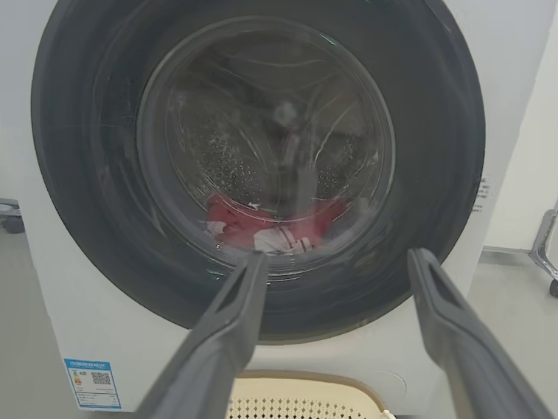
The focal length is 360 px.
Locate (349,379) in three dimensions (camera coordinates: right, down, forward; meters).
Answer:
(0.105, 0.252, 0.515)

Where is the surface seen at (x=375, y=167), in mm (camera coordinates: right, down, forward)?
(120, -53, 438)

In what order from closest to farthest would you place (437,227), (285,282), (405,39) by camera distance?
(405,39)
(437,227)
(285,282)

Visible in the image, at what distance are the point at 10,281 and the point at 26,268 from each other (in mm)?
54

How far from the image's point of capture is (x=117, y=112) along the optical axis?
0.410 metres

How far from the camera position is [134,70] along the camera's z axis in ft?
1.304

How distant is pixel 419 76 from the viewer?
1.135ft

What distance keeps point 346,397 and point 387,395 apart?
0.300ft

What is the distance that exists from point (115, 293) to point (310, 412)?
328mm

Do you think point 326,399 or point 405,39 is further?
point 326,399

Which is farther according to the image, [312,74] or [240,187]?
[240,187]

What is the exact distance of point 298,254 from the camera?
0.491 meters

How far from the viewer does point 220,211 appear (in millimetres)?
522

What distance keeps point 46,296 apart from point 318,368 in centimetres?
38.7

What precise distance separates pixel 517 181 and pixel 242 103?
3.024ft

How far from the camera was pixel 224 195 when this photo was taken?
0.527 metres

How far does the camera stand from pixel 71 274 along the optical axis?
19.49 inches

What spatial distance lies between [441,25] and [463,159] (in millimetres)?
135

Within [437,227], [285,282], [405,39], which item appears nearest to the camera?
[405,39]

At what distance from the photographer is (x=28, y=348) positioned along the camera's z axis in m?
0.742

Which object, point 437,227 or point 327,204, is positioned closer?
point 437,227

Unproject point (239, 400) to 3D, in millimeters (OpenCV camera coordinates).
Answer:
(-57, 282, 532)

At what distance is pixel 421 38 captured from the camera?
326 millimetres
